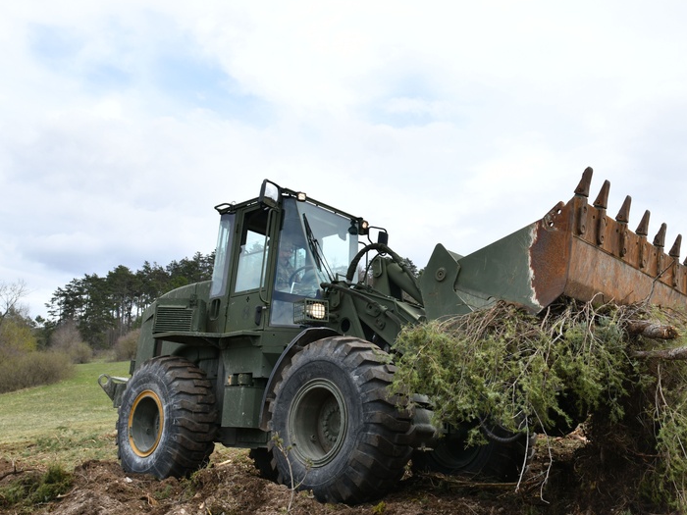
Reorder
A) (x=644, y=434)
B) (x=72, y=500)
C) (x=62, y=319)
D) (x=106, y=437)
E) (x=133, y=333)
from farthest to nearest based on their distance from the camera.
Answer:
(x=62, y=319)
(x=133, y=333)
(x=106, y=437)
(x=72, y=500)
(x=644, y=434)

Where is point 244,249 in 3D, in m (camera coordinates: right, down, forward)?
(-1.09, -0.08, 7.71)

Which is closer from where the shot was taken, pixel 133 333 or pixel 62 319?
pixel 133 333

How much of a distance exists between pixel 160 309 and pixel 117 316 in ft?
195

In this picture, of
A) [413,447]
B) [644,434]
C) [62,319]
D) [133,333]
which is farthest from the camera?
[62,319]

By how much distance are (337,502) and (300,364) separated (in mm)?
1191

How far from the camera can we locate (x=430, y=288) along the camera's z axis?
5.06 metres

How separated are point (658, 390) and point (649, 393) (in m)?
0.13

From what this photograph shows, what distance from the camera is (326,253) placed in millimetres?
7257

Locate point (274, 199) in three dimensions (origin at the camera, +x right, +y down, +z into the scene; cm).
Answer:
(-72, -61, 728)

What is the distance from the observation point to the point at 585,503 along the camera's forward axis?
393cm

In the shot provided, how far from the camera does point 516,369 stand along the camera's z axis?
3.77 m

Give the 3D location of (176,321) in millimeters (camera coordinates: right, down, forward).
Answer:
(-1930, 744, 8038)

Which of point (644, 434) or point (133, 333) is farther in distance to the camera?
point (133, 333)

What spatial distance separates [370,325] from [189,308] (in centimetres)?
255

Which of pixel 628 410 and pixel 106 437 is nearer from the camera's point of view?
pixel 628 410

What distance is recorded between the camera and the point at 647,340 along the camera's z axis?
3934 mm

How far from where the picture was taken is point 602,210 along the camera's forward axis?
181 inches

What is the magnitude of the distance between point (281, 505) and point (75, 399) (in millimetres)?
30448

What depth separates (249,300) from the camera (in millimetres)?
7374

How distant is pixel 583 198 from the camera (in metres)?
4.45

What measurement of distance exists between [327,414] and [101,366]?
48.0 m

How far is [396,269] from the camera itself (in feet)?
23.1
